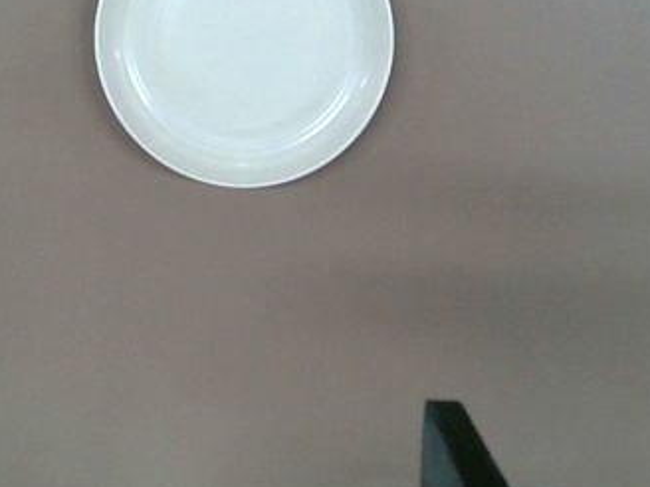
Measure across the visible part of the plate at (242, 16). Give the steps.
Real size ≈ 19.8 cm
Opposite edges: (96, 38), (393, 38)
Size in pixels = 393 - 96 = 297 px
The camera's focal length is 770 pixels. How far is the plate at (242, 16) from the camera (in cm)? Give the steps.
Distance from the camera = focal length × real size / size in pixels = 770 × 19.8 / 297 = 51.3 cm
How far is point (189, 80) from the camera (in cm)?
53.3
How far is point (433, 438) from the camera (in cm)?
13.9
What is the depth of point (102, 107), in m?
0.542
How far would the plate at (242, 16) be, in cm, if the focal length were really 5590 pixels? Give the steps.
Distance from the camera = focal length × real size / size in pixels = 5590 × 19.8 / 297 = 372.7 cm
